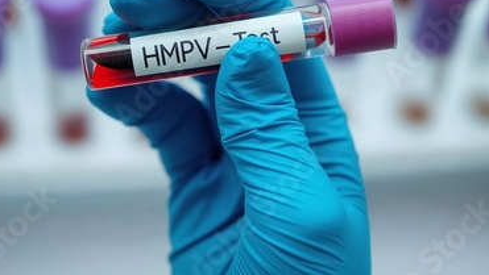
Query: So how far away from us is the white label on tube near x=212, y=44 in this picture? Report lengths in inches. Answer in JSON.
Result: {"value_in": 14}
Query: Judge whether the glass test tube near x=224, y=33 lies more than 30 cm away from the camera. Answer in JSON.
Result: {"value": true}
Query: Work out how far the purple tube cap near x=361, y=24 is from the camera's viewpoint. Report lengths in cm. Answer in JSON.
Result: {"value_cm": 36}
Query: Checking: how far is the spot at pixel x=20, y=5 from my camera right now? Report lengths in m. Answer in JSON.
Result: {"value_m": 0.51}
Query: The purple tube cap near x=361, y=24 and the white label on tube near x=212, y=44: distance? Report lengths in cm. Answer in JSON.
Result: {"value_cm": 4}
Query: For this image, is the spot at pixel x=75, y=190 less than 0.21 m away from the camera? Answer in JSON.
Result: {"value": false}
